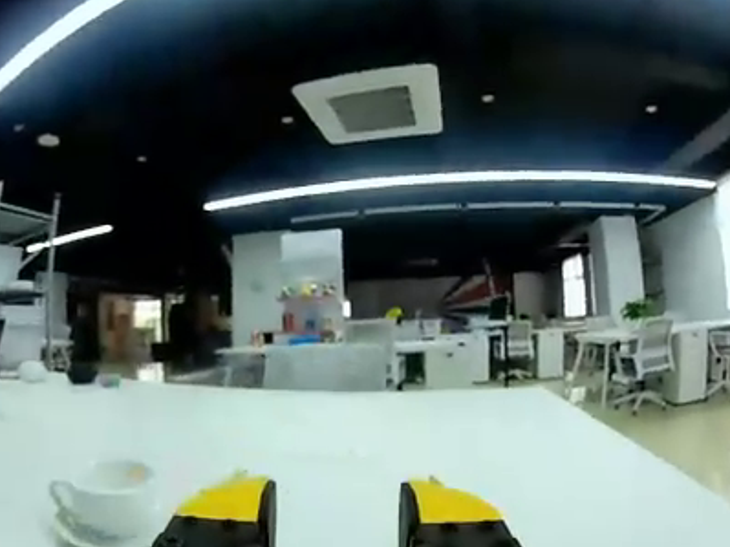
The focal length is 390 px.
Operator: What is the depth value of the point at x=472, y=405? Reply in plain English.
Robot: About 0.91m.
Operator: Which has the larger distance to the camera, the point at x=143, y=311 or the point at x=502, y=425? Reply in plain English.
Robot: The point at x=143, y=311, I'd say.
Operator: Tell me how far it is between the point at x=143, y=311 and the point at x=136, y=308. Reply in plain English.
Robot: ~0.14m
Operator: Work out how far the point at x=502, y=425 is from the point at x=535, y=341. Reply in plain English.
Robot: About 5.11m, straight-line.
